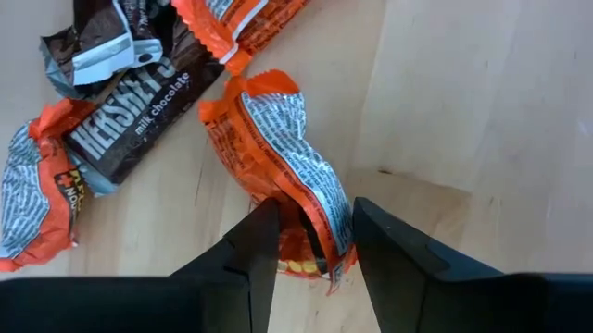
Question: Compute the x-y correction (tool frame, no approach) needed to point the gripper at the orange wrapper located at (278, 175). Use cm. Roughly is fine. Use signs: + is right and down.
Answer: [-2, -2]

